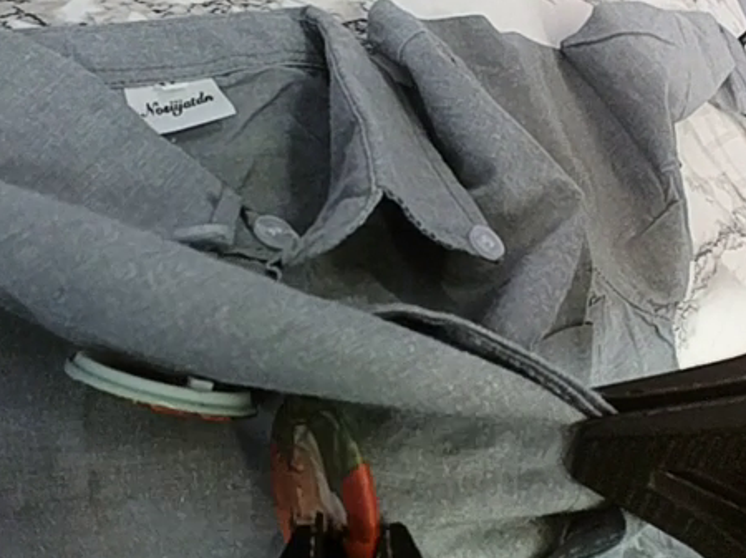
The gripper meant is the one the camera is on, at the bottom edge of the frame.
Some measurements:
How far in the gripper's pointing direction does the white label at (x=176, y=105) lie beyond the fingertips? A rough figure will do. around 11 centimetres
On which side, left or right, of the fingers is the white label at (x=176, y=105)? left
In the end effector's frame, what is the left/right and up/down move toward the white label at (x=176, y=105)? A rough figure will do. left by 6 centimetres, up by 6 centimetres
